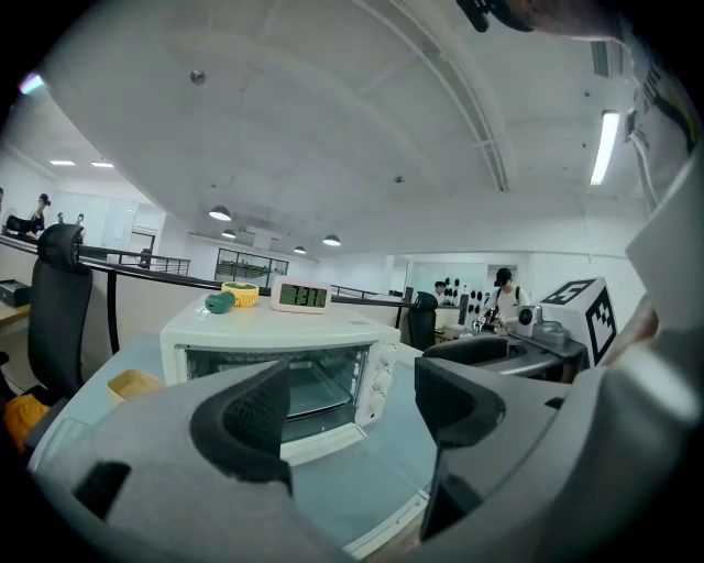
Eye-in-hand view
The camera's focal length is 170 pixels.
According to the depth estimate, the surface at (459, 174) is 264 centimeters from the camera.
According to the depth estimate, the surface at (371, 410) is 33 centimeters from the camera.
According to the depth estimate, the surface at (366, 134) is 227 centimeters from the camera.
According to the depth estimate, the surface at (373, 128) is 212 centimeters from the camera.
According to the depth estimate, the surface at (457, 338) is 149 centimeters from the camera.
